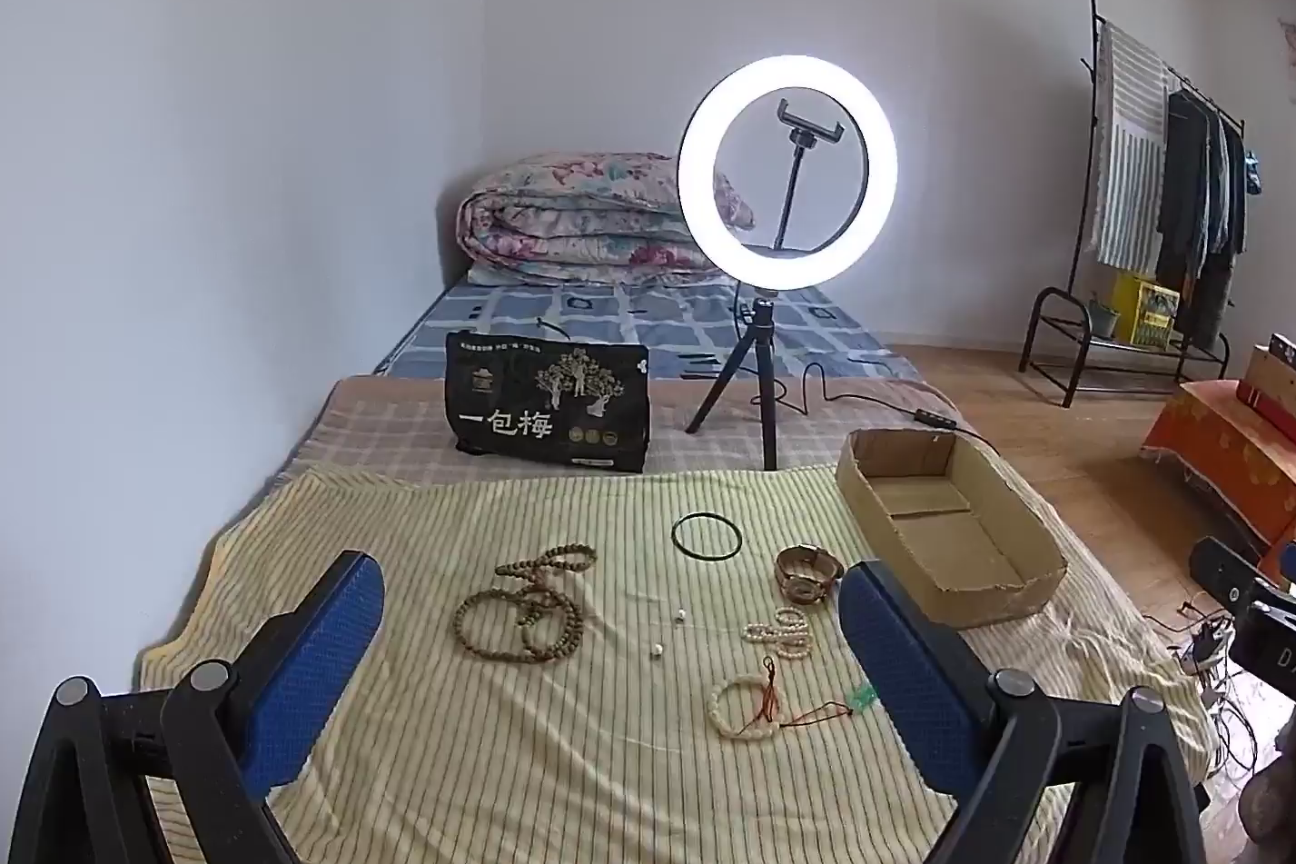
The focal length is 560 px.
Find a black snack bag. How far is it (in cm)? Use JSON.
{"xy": [519, 396], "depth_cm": 62.8}
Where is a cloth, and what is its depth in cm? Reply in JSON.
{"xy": [559, 215], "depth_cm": 132.0}
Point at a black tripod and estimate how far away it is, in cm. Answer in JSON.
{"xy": [807, 134], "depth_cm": 49.3}
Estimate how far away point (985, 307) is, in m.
1.911
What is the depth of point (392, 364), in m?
0.940
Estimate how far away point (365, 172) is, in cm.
81.9
